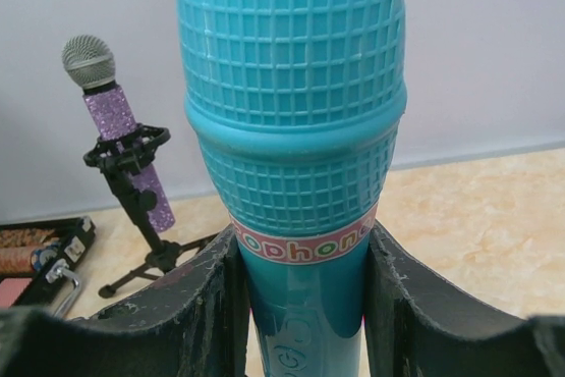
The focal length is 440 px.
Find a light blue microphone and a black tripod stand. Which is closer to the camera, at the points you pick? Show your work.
Light blue microphone: at (292, 5), depth ≈ 6.3 cm
Black tripod stand: at (121, 157), depth ≈ 43.8 cm
Depths: 6.3 < 43.8
Answer: light blue microphone
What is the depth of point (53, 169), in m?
0.73
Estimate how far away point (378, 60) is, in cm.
7.1
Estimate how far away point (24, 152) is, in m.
0.71
